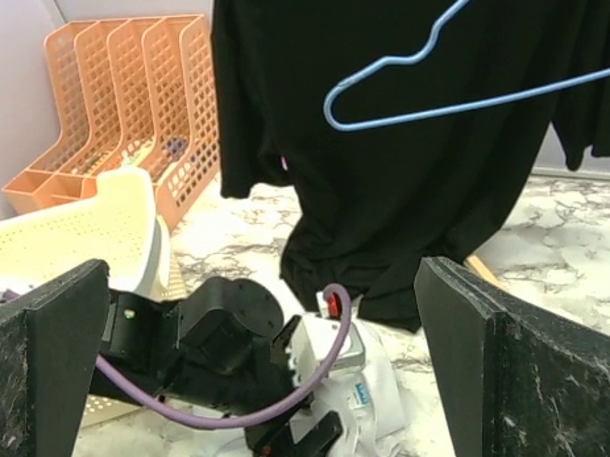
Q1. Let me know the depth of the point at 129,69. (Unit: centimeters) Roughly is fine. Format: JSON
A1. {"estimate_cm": 98}

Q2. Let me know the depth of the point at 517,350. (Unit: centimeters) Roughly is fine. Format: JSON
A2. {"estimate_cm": 9}

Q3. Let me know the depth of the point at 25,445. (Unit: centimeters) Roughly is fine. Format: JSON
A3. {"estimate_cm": 10}

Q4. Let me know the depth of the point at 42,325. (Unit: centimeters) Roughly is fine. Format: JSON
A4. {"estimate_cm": 10}

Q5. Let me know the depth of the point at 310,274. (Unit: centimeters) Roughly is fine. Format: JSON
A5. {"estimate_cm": 73}

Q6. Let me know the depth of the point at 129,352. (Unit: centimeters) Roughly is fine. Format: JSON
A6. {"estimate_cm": 39}

